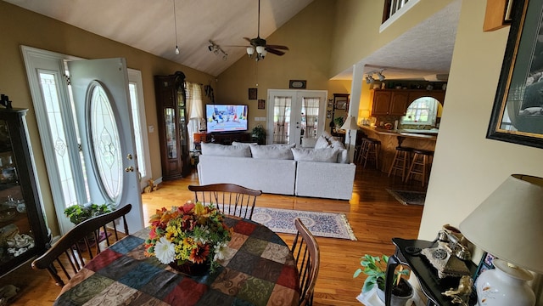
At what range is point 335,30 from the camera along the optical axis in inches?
241

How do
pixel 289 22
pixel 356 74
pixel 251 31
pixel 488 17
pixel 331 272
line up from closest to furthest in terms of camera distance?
pixel 488 17 → pixel 331 272 → pixel 356 74 → pixel 251 31 → pixel 289 22

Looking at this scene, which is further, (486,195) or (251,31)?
(251,31)

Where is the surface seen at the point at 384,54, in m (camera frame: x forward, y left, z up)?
(3.22, -1.65, 1.43)

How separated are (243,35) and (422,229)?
5185 mm

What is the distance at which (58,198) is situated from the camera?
2.34 m

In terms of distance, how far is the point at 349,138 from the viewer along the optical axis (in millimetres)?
4367

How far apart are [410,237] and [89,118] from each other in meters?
3.98

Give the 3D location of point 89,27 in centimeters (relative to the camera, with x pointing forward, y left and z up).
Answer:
(257, 212, 146)

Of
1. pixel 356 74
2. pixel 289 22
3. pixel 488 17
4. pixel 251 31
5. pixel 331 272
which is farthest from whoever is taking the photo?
pixel 289 22

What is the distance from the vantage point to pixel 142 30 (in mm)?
3113

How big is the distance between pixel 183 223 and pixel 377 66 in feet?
14.4

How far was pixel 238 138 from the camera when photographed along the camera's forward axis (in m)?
6.77

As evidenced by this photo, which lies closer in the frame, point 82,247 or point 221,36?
point 82,247

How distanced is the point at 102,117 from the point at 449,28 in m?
3.52

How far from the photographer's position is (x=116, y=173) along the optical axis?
241 centimetres

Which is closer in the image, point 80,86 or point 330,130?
point 80,86

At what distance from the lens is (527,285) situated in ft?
2.73

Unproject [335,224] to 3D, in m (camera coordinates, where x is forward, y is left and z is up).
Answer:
(2.97, -0.86, -0.97)

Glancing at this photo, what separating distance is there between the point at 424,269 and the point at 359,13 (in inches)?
172

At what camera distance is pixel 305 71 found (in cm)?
683

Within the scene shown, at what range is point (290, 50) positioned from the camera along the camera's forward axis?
6711 mm

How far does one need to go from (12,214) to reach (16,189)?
217 millimetres
